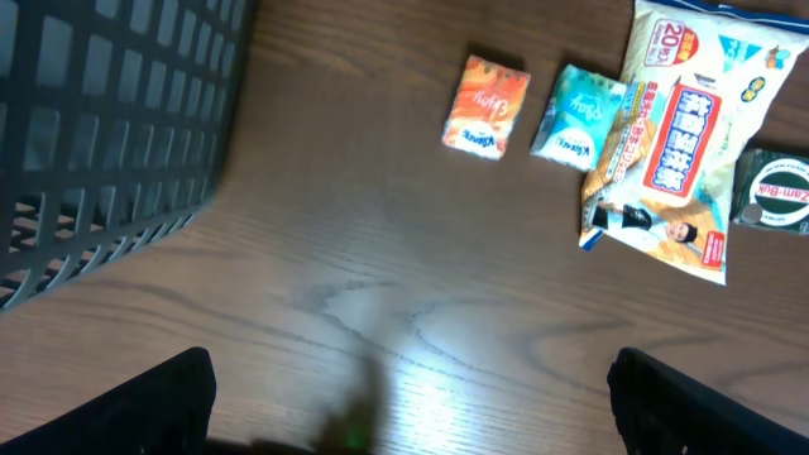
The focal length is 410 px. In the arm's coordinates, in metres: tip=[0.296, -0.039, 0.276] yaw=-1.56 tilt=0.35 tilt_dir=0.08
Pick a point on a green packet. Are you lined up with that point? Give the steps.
Green packet: pixel (771, 194)
Going straight down, the gripper lands at: (414, 232)
Offset right in the image ~ 0.296 m
Offset up in the image ~ 0.040 m
Image right, in the arm's axes = (cos(yaw), sin(yaw)) = (cos(-1.56), sin(-1.56)) = (0.011, -1.000)
Image up, in the arm's axes = (-sin(yaw), cos(yaw)) = (1.000, 0.011)
Move = offset right * image right + offset up * image up = 0.296 * (0.011, -1.000) + 0.040 * (1.000, 0.011) = (0.043, -0.296) m
New position = tip + move = (0.296, -0.039) + (0.043, -0.296) = (0.339, -0.335) m
Distance to move = sqrt(0.043**2 + (-0.296)**2) = 0.299 m
Lined up (within 0.02 m)? 0.299 >= 0.02, so no
